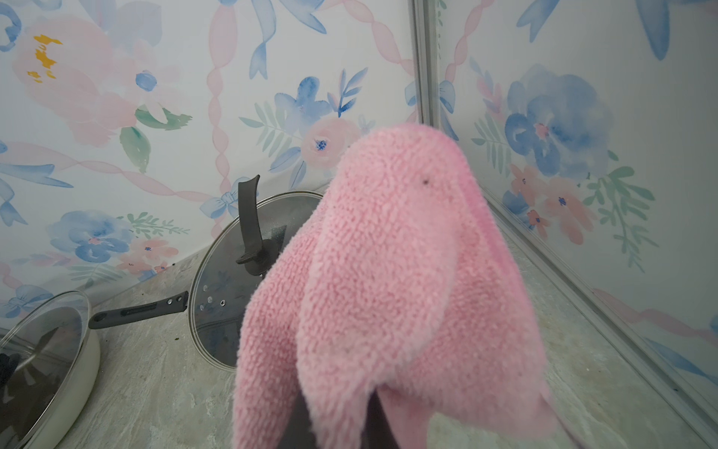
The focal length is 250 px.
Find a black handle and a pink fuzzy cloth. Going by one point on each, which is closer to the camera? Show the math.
Black handle: pixel (173, 304), depth: about 45.3 cm
Pink fuzzy cloth: pixel (390, 304), depth: about 7.1 cm
Compare the depths: 7.1 < 45.3
Closer to the camera: pink fuzzy cloth
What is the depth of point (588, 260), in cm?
35.9
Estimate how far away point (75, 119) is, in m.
0.428
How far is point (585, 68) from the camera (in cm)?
26.2
